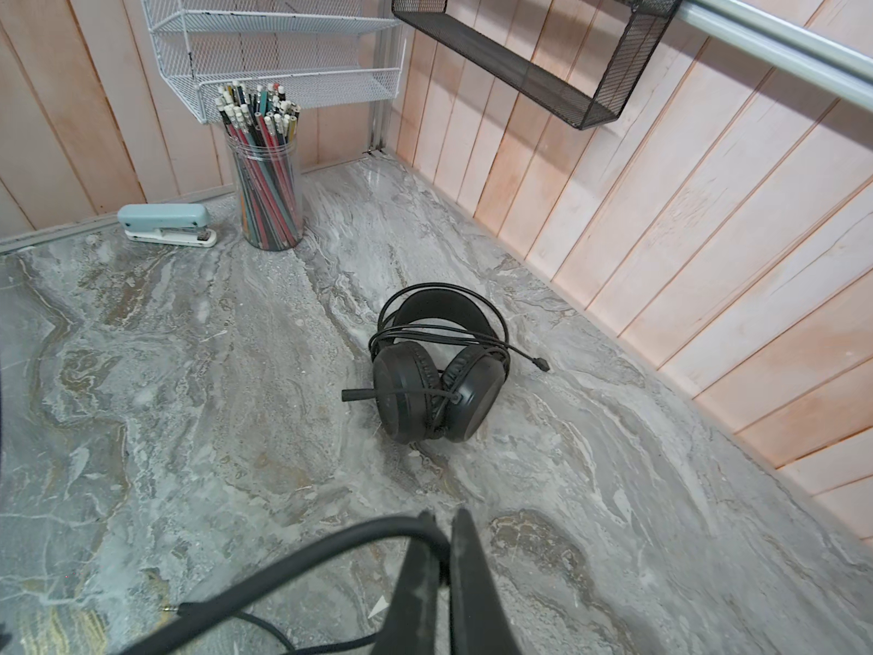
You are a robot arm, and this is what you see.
- If this photo were mirrored top-to-bottom, would the pale blue stapler appear on the right or left of the boom-mic headphones?
- Left
- If I exchange the positions of the pale blue stapler and the boom-mic headphones, which way does the pale blue stapler travel in this photo, left or right?
- Right
